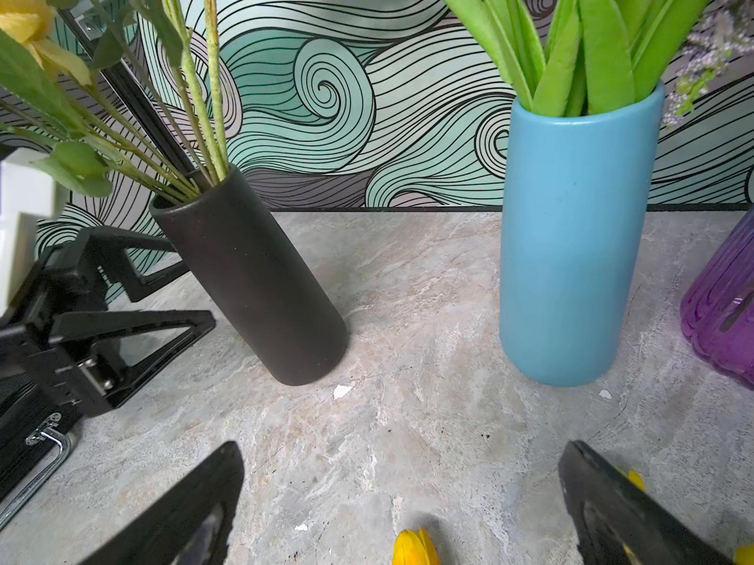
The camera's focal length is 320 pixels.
tool tip to the blue vase at pixel x=578, y=173 ... 16.1cm
